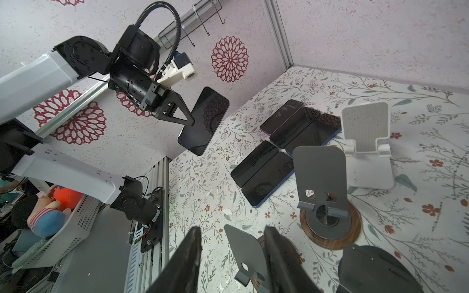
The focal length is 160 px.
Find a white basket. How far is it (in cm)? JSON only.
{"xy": [74, 232], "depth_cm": 64.0}
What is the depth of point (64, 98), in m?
0.580
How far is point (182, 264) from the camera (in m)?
0.065
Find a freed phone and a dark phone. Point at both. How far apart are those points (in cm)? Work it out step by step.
Freed phone: at (303, 116), depth ≈ 48.3 cm
Dark phone: at (269, 177), depth ≈ 40.6 cm
Difference across the image ≈ 19.3 cm
Depth difference = 48.3 - 40.6 = 7.7 cm
Total distance = √(difference across the image² + depth difference²) = √(19.3² + 7.7²) = 20.8 cm
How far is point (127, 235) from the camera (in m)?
0.558
